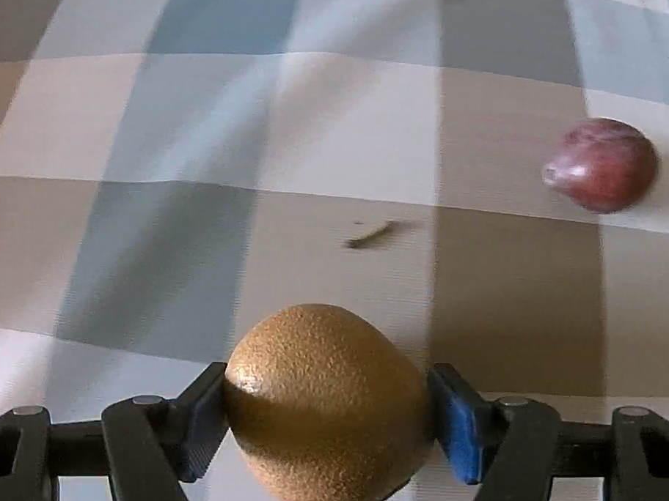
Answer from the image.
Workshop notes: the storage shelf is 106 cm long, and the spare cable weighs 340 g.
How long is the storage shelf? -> The storage shelf is 106 cm long.
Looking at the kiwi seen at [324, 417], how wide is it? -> Around 5.5cm.
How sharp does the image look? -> The image is a bit soft and slightly blurry, especially around the small objects farther from the gripper.
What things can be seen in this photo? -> A brown fuzzy fruit, a small dark red fruit, a small stem-like bit, gripper jaws and a checked cloth.
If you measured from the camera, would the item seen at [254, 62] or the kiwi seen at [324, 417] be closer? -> The kiwi.
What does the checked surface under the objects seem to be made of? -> It seems to be made of woven fabric, like a tablecloth.
